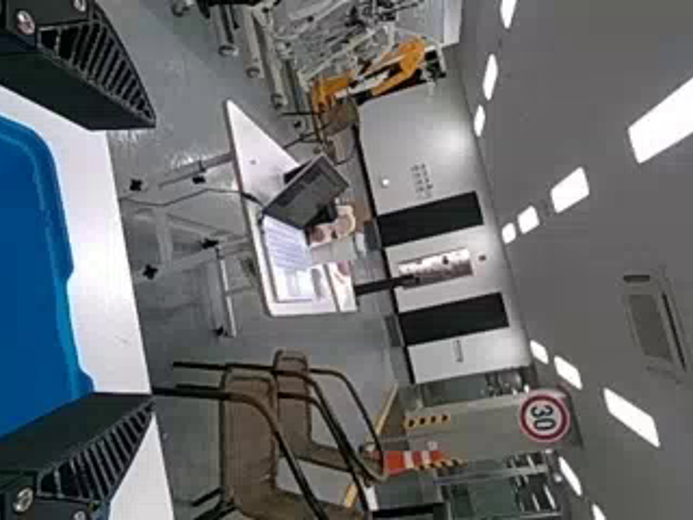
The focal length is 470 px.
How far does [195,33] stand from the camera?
3077 millimetres

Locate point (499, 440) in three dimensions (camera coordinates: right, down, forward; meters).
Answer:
(2.450, 2.917, 7.661)

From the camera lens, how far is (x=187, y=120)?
261.6 cm

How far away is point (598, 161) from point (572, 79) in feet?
2.733

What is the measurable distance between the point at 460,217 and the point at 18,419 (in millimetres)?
8801

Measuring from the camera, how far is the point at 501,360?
9425 millimetres

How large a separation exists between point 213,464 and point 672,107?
3.193 metres

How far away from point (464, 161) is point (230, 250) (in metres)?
7.830

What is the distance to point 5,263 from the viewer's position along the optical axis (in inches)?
14.49

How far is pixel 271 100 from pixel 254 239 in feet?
11.989

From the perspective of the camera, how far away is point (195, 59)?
9.702 ft

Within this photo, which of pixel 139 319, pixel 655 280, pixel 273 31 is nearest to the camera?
pixel 139 319

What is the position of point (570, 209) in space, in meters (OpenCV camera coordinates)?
(2.517, -0.575, 5.378)

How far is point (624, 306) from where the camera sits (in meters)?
4.486

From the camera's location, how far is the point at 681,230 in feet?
10.656

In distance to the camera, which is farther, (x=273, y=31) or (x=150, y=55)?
(x=273, y=31)

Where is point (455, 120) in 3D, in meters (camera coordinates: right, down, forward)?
(1.928, -2.481, 8.397)

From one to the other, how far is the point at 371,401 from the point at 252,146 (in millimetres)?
5279

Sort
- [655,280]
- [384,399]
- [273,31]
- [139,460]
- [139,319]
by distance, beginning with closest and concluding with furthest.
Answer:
[139,460] → [139,319] → [655,280] → [273,31] → [384,399]

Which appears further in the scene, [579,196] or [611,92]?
[579,196]

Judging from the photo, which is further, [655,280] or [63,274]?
[655,280]

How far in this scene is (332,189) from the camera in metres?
1.511

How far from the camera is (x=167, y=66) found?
2.541 meters
